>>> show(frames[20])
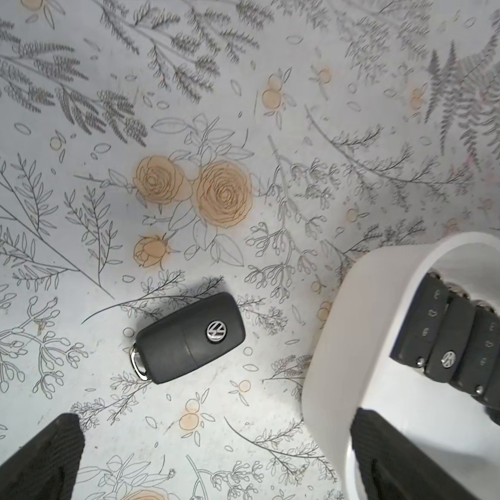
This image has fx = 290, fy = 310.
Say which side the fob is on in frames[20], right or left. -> right
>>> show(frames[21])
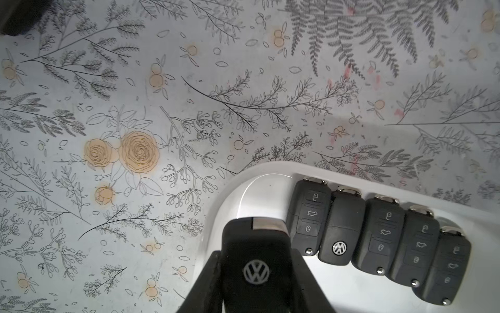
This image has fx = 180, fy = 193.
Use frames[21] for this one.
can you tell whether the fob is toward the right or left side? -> right
